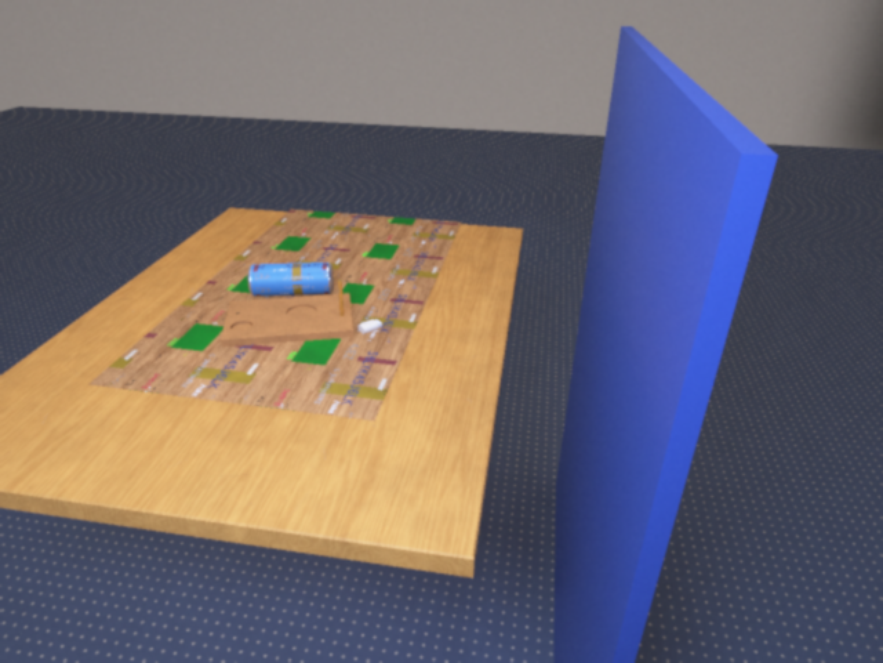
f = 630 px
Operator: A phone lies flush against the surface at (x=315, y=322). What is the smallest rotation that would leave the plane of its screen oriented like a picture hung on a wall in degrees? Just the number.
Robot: 87
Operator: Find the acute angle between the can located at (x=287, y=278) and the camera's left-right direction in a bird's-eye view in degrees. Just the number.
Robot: 5
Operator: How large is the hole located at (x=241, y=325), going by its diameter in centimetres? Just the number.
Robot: 3.2
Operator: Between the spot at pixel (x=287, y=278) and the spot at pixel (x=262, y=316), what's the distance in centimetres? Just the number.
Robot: 8.9
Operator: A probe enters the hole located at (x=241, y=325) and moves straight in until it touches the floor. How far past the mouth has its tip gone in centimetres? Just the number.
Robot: 0.5
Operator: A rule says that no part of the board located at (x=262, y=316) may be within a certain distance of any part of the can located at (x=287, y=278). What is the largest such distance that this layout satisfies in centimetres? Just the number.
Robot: 1.0
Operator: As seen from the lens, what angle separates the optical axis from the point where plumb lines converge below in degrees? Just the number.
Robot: 60
